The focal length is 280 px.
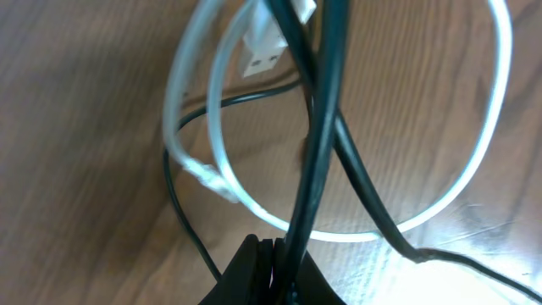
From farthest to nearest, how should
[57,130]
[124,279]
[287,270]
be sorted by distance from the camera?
[57,130] → [124,279] → [287,270]

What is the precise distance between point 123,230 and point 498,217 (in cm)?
27.9

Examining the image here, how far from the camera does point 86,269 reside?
20.1 centimetres

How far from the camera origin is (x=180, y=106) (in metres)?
0.221

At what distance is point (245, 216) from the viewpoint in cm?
20.5

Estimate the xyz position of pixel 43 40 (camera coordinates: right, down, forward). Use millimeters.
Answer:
(-198, -97, 235)

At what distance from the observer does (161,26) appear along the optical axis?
9.24 inches

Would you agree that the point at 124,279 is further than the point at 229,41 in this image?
No

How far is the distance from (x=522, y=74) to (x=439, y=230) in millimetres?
145

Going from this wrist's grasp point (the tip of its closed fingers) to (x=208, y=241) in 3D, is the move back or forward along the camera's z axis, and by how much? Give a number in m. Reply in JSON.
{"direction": "forward", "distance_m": 0.107}

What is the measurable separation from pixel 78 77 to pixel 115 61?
1.33 inches

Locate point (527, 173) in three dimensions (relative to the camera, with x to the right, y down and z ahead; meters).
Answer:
(0.192, 0.015, 0.205)

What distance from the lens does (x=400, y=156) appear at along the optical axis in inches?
8.27

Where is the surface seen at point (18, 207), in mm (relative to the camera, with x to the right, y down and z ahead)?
(-197, 43, 211)

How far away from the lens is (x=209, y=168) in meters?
0.212

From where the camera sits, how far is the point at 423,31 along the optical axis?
228 millimetres

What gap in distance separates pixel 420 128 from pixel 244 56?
0.150 metres

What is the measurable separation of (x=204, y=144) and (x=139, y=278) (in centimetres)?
10.9

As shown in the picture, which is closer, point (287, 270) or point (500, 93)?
point (287, 270)

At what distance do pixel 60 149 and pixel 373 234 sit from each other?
25.2 cm

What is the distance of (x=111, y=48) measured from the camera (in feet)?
0.762

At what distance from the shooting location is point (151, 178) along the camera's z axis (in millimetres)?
212

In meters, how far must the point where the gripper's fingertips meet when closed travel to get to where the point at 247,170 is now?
0.119

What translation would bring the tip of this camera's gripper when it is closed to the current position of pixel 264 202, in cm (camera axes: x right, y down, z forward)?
(-0.5, 0.3, 11.1)

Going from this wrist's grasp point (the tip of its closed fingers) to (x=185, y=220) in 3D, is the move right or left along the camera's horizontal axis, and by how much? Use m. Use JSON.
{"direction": "left", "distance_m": 0.065}

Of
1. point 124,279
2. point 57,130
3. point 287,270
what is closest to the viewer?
point 287,270
